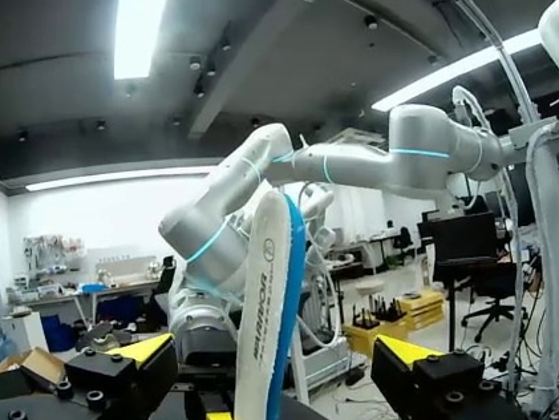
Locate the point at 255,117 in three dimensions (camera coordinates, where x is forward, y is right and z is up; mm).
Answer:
(4920, -427, 1689)

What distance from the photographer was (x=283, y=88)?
4138 mm

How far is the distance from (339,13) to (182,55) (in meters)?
1.86

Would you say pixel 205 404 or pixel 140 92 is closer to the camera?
pixel 205 404

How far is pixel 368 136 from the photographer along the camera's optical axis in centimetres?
491.4

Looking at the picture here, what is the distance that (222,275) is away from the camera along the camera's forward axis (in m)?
0.42

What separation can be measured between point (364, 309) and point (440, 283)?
1945 millimetres

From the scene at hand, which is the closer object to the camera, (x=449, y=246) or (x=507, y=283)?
(x=449, y=246)

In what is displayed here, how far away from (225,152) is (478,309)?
14.650 feet

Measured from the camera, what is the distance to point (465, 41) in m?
2.65

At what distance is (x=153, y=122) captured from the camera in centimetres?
418.9

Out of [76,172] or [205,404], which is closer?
[205,404]

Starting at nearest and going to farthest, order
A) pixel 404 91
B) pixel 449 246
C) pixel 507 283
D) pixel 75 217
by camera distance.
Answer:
pixel 449 246 < pixel 507 283 < pixel 404 91 < pixel 75 217

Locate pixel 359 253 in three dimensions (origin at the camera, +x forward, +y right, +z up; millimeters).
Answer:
(5973, 1760, -929)

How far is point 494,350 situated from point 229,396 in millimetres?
2133

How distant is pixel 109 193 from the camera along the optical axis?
4.13m

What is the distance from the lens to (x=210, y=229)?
0.43 meters

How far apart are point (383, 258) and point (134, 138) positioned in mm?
5612

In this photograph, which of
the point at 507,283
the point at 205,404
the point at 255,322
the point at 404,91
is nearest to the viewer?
the point at 255,322

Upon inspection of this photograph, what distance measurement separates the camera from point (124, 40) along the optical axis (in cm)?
144.1

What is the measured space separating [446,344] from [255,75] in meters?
3.93

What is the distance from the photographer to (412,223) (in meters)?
6.53

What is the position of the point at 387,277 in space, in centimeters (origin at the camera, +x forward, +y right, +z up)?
(493.5, 204.3, -123.3)
